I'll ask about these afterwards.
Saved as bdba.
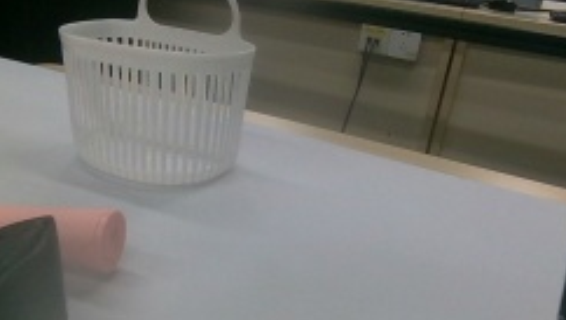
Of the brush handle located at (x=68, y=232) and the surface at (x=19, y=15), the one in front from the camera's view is the brush handle located at (x=68, y=232).
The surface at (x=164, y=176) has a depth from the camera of 344 mm.
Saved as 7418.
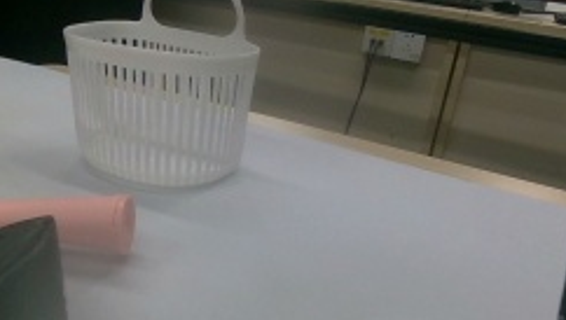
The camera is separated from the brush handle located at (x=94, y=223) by 248 mm.
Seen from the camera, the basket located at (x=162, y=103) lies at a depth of 323 mm.
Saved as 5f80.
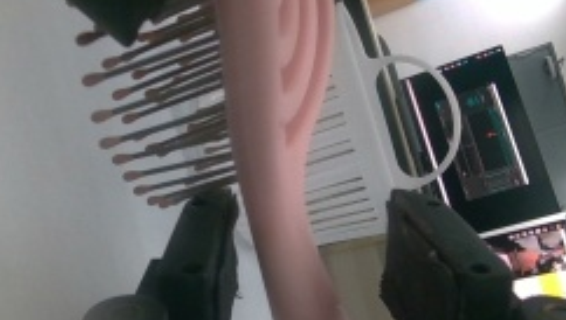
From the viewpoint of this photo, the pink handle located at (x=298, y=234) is 90 mm away.
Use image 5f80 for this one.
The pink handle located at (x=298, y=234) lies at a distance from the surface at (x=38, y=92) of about 126 mm.
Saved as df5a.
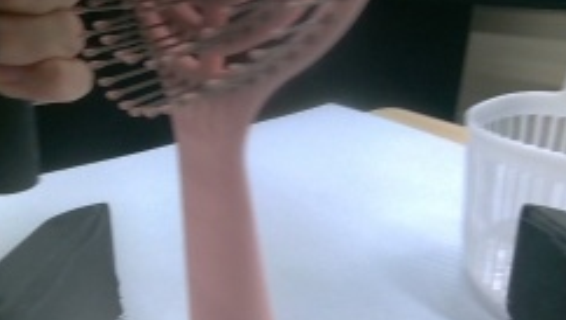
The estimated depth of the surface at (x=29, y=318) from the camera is 65 mm.
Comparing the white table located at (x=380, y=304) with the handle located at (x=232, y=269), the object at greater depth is the white table.
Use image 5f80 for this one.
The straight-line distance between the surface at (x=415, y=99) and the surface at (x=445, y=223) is 1849 mm.
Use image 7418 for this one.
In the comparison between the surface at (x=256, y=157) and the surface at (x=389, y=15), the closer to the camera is the surface at (x=256, y=157).
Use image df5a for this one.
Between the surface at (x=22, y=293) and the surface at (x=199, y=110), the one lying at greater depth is the surface at (x=199, y=110).
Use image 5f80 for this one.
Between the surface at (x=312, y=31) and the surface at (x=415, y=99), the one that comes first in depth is the surface at (x=312, y=31).
